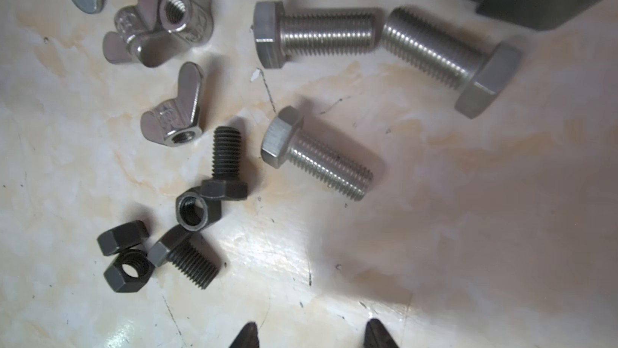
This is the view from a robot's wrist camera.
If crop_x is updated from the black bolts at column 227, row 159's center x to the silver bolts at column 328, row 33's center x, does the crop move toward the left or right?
Right
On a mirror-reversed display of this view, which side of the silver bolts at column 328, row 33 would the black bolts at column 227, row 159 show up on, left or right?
Right
